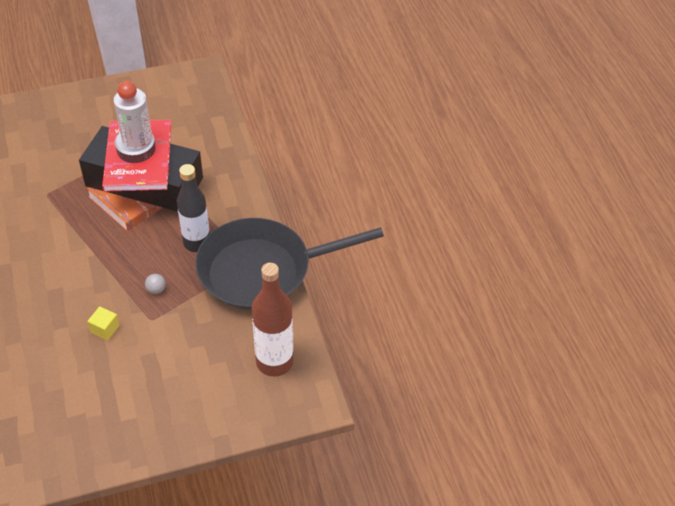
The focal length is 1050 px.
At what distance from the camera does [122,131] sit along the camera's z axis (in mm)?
2220

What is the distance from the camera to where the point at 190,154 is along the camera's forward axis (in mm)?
2313

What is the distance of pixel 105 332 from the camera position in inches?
83.42

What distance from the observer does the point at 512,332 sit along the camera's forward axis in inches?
122.32

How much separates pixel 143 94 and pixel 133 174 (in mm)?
180

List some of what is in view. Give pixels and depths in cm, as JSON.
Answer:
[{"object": "ball", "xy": [126, 90], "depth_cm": 214.0}, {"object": "block", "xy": [103, 323], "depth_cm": 211.7}]

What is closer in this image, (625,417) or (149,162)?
(149,162)

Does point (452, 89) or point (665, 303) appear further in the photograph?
point (452, 89)

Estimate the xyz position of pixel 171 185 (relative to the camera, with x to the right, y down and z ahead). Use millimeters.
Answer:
(-358, -146, 2259)

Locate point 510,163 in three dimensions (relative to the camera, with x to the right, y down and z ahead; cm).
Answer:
(58.6, -30.3, 354.1)

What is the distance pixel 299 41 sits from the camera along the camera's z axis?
3913 millimetres

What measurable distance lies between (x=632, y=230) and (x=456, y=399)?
0.881 m

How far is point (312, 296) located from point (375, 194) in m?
0.464

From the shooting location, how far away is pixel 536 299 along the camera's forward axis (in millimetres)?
3187

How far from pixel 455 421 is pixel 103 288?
1145 mm

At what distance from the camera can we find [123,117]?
7.154 ft

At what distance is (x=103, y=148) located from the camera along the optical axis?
2.320 metres

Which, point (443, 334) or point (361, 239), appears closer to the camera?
point (361, 239)
